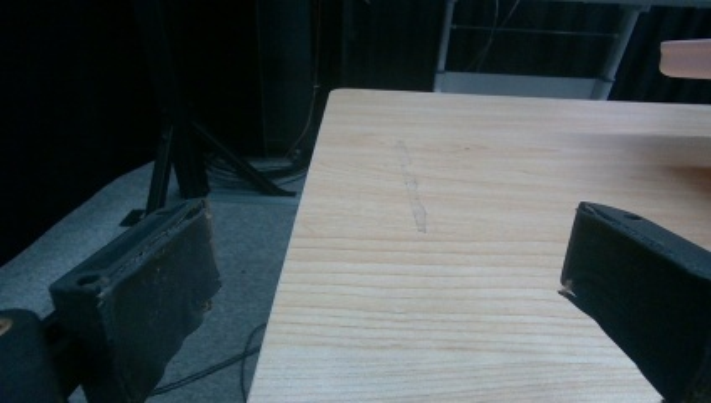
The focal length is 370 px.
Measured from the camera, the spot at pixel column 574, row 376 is 5.8 in away.
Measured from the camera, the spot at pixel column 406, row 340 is 6.3 in away.
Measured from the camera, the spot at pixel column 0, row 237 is 33.6 in away.
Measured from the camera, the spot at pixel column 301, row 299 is 7.0 in away.
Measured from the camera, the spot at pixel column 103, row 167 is 44.9 in away.
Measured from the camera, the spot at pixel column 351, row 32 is 47.5 in away.
